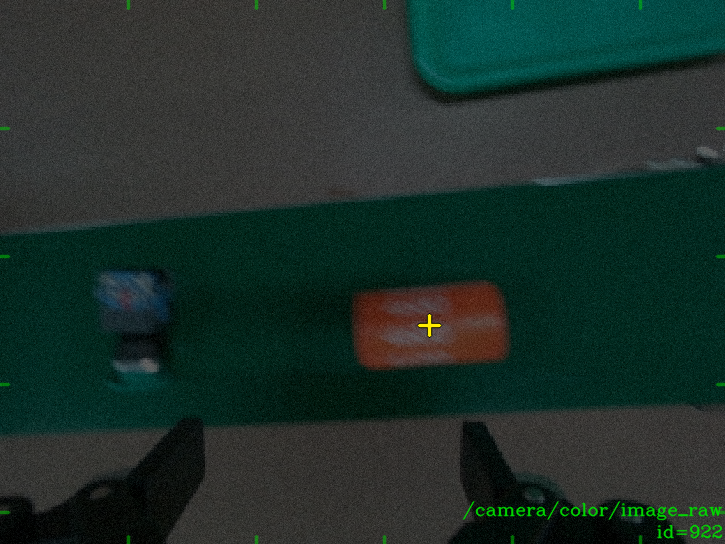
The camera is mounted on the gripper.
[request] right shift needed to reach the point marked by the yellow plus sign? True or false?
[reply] True
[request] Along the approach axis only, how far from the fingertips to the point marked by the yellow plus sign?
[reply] Approx. 0.067 metres
